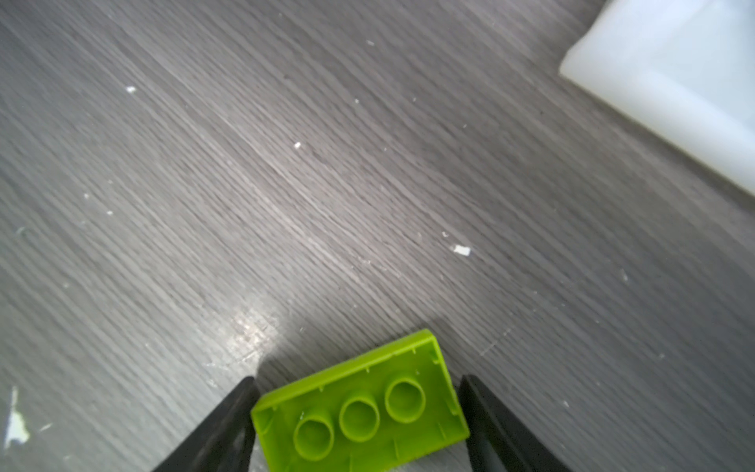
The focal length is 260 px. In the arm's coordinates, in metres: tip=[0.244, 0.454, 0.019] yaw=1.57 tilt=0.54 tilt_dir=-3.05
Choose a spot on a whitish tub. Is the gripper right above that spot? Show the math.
Whitish tub: pixel (674, 82)
Where the gripper would land: (358, 388)
Error right in the image ≈ 0.078 m
Error up in the image ≈ 0.083 m
Image right, in the arm's axes = (cos(yaw), sin(yaw)) = (cos(1.57), sin(1.57)) = (0.001, 1.000)
Image up, in the arm's axes = (-sin(yaw), cos(yaw)) = (-1.000, 0.001)
Move = error right · image right + error up · image up = 0.078 · (0.001, 1.000) + 0.083 · (-1.000, 0.001) = (-0.083, 0.078) m
New position = tip + move = (0.244, 0.454) + (-0.083, 0.078) = (0.161, 0.532) m
Distance to move = √((-0.083)² + 0.078²) = 0.114 m
Lined up (within 0.02 m)? 0.114 ≥ 0.02, so no
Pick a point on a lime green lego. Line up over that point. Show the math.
Lime green lego: pixel (360, 408)
Where the gripper would land: (358, 388)
Error right in the image ≈ 0.001 m
Error up in the image ≈ -0.004 m
Image right, in the arm's axes = (cos(yaw), sin(yaw)) = (cos(1.57), sin(1.57)) = (0.001, 1.000)
Image up, in the arm's axes = (-sin(yaw), cos(yaw)) = (-1.000, 0.001)
Move = error right · image right + error up · image up = 0.001 · (0.001, 1.000) + (-0.004) · (-1.000, 0.001) = (0.004, 0.001) m
New position = tip + move = (0.244, 0.454) + (0.004, 0.001) = (0.248, 0.455) m
Distance to move = √(0.004² + 0.001²) = 0.004 m
Lined up to begin with (within 0.02 m)? 0.004 < 0.02, so yes
